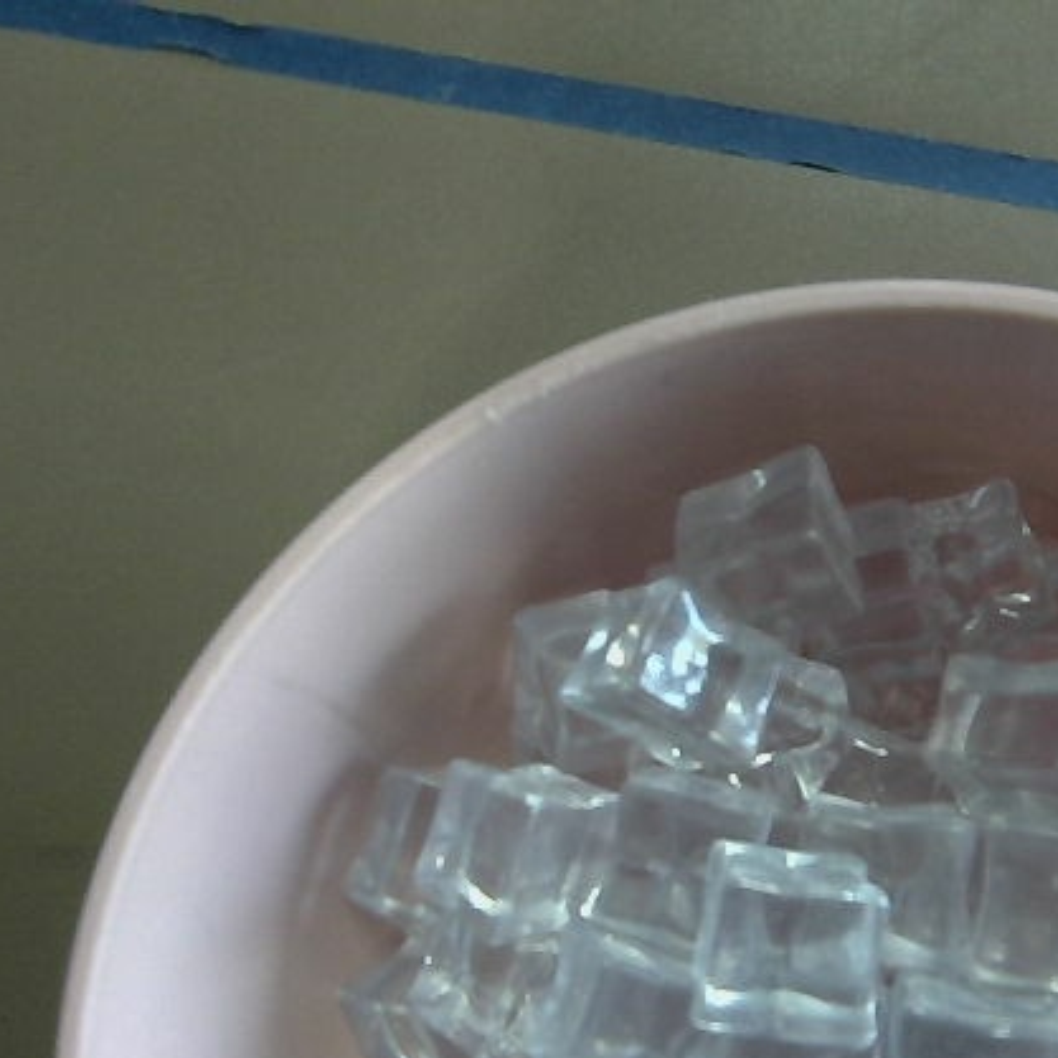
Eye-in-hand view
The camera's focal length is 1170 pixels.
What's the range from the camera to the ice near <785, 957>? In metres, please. 0.163 m.
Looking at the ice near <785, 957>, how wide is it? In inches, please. 1.0 in.
